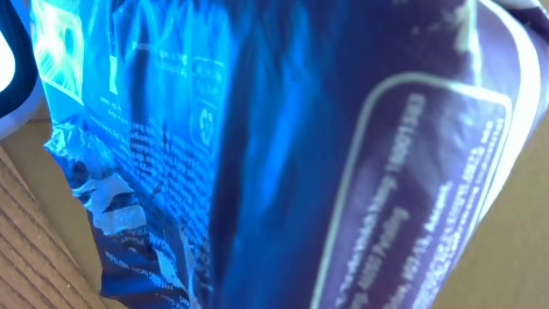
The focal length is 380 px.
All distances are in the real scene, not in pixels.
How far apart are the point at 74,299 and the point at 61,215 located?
59mm

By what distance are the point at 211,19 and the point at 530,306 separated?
1.249 ft

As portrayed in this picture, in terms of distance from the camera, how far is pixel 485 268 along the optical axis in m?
0.293

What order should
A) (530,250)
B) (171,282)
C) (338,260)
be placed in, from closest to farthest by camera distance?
(338,260), (171,282), (530,250)

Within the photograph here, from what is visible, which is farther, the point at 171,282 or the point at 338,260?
the point at 171,282

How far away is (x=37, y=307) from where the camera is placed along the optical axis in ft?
0.789

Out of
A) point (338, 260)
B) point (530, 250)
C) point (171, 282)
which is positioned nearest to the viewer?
point (338, 260)

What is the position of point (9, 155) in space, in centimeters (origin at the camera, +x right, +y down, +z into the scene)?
(-14.7, 0.0, 22.4)

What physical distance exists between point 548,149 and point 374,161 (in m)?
0.228

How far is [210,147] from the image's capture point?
0.077 m

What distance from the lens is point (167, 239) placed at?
97 millimetres

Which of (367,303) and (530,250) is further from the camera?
(530,250)

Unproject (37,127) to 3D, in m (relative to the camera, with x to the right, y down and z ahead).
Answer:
(-0.143, -0.017, 0.242)

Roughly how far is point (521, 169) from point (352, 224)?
22.7 centimetres

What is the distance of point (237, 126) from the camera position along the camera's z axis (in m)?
0.072

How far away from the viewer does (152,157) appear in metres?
0.091

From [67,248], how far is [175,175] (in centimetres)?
22.1

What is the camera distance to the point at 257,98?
6.8 centimetres

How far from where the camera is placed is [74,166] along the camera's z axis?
0.356ft

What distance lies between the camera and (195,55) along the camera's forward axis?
7.4 cm

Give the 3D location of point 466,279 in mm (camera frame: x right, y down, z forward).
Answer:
(160, 104, 302)
